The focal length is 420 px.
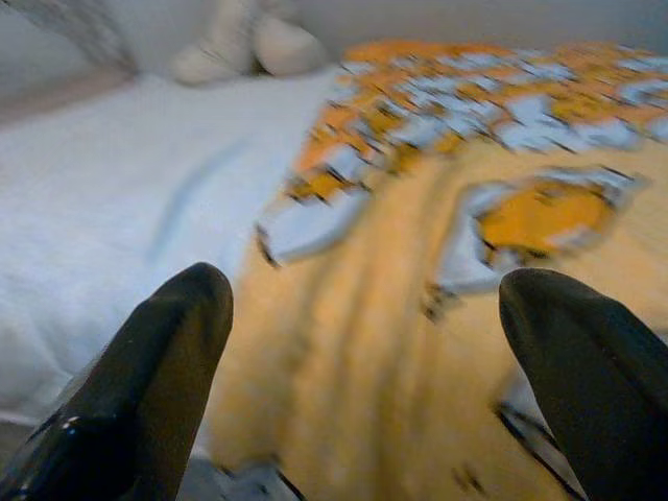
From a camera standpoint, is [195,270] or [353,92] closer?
[195,270]

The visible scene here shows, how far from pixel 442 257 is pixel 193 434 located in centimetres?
29.8

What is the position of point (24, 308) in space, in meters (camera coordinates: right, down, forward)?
(-0.299, 0.057, 0.410)

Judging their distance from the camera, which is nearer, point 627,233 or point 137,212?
point 627,233

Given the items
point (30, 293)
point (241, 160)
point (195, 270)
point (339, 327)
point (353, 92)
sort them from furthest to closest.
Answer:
point (353, 92)
point (241, 160)
point (30, 293)
point (339, 327)
point (195, 270)

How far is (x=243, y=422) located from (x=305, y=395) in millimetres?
57

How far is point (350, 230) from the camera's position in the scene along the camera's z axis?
1.352ft

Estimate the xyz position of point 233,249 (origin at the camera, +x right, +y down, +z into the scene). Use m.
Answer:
(-0.105, 0.001, 0.440)

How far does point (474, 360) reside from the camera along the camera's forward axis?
11.60 inches

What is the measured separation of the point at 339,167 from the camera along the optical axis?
52.2cm

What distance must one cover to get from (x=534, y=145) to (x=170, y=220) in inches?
18.13

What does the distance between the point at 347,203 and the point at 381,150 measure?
0.143m

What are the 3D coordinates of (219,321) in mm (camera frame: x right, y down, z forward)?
(-25, 16, 93)

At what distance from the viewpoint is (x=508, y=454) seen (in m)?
0.281

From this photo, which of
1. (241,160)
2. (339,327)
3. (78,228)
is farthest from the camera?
(241,160)

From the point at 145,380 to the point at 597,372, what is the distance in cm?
7.0

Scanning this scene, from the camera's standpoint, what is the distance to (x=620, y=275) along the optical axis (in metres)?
0.317

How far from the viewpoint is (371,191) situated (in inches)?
18.15

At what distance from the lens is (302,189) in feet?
1.609

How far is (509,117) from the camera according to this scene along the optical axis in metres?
0.643

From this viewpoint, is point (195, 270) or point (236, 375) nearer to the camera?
point (195, 270)

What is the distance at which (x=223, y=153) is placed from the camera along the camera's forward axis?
2.270 ft

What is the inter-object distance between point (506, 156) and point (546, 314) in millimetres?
481
